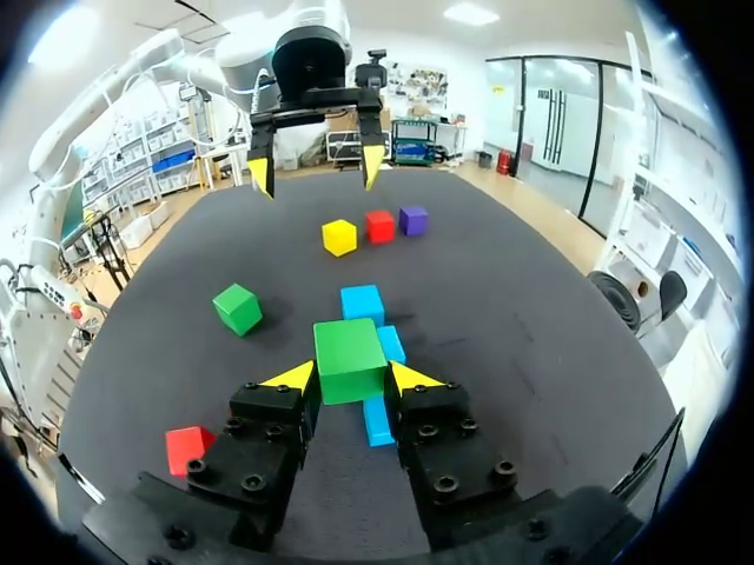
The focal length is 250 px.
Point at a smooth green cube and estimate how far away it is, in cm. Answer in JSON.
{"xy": [350, 360], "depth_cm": 9.5}
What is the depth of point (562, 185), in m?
2.657
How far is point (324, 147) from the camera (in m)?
3.605
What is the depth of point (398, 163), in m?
3.662
